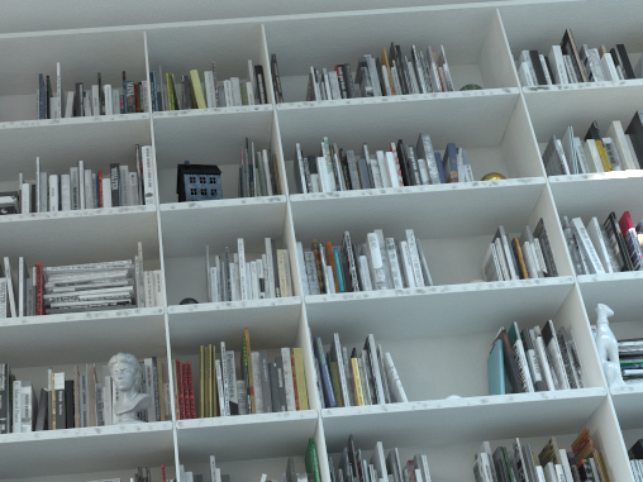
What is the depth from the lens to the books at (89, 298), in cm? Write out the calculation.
Edge pixels: (45, 304), (134, 295)
Physical span across the view ≈ 29.0 cm
Apparent span = √((134 - 45)² + (304 - 295)²) = 89 px
Focal length ≈ 1120 px
Distance from the camera = focal length × physical span / apparent span = 1120 × 29.0 / 89 = 364.9 cm
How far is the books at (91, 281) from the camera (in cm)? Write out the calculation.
Edge pixels: (46, 282), (127, 280)
Physical span across the view ≈ 26.5 cm
Apparent span = √((127 - 46)² + (282 - 280)²) = 81 px
Distance from the camera = focal length × physical span / apparent span = 1120 × 26.5 / 81 = 366.4 cm
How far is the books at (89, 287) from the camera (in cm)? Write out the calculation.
Edge pixels: (45, 288), (132, 286)
Physical span across the view ≈ 28.3 cm
Apparent span = √((132 - 45)² + (288 - 286)²) = 87 px
Distance from the camera = focal length × physical span / apparent span = 1120 × 28.3 / 87 = 364.3 cm
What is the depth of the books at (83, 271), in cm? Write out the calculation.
Edge pixels: (44, 276), (133, 270)
Physical span across the view ≈ 29.1 cm
Apparent span = √((133 - 44)² + (276 - 270)²) = 89 px
Distance from the camera = focal length × physical span / apparent span = 1120 × 29.1 / 89 = 366.2 cm
